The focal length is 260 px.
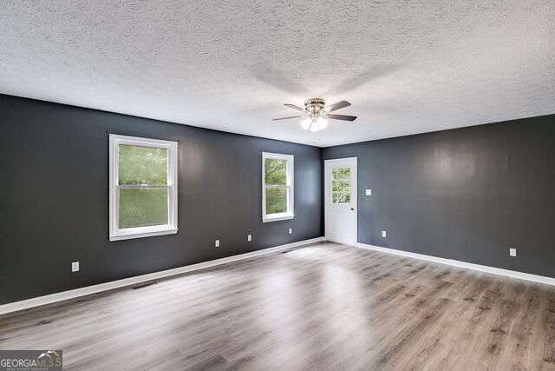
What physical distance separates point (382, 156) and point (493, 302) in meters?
3.34

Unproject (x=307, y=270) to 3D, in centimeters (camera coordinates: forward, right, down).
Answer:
(449, 51, 145)

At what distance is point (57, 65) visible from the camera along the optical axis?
7.73 ft

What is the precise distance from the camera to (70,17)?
5.54ft

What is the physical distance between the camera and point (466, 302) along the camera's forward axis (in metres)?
3.27

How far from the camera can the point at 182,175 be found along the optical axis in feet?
14.6

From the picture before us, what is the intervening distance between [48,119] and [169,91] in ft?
5.58

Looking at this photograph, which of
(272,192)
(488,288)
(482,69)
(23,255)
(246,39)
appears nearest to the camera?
(246,39)

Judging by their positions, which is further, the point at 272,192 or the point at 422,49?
the point at 272,192

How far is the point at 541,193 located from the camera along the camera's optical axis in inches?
157

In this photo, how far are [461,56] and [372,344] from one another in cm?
262

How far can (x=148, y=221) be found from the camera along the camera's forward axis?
4184 mm

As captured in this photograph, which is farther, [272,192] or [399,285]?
[272,192]

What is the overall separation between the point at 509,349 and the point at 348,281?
6.35ft

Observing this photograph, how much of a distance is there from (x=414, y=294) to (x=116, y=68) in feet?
14.1

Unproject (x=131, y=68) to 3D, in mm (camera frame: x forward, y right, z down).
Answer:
(2412, -1343, -1076)

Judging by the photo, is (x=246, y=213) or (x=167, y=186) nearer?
(x=167, y=186)

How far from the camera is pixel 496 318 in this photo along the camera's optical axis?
9.43 feet

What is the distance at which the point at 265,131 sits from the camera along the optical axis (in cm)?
505

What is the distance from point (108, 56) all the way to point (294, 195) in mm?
4684

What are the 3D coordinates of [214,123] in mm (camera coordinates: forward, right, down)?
(4441, -1064, -1042)

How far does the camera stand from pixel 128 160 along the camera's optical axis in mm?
3988

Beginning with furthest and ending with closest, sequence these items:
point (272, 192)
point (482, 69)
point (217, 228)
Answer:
point (272, 192) > point (217, 228) > point (482, 69)
